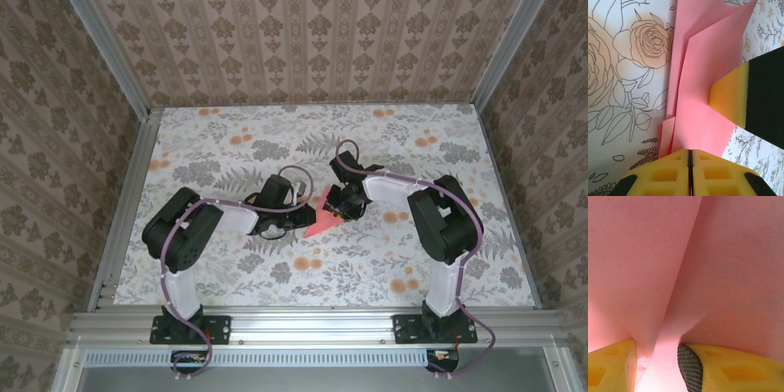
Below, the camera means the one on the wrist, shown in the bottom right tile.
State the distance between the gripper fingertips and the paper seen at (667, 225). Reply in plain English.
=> Right now, the paper seen at (667, 225) is 2.0 inches from the gripper tips.
